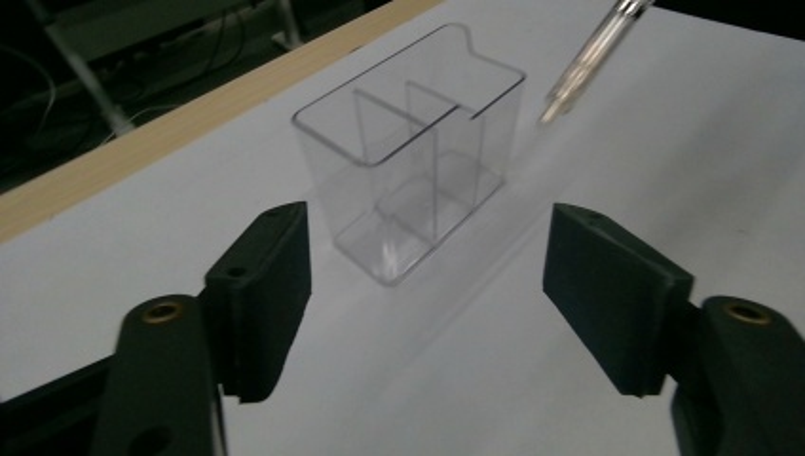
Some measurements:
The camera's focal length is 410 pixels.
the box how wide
Approximately 0.141 m
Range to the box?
Approximately 0.205 m
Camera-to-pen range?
Approximately 0.162 m
